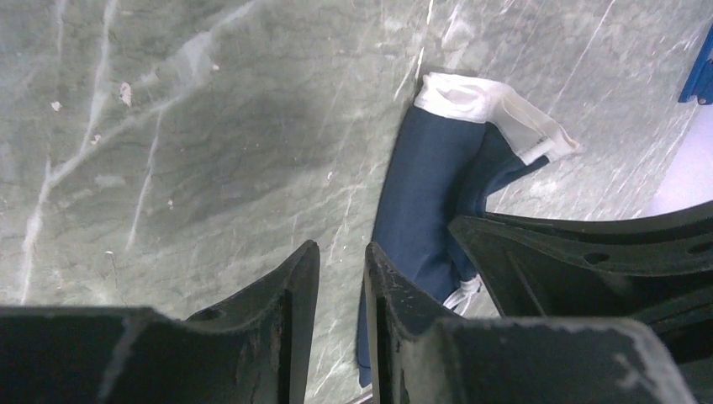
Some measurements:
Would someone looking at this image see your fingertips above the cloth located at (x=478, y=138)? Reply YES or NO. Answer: NO.
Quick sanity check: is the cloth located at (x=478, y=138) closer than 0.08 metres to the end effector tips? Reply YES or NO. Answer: NO.
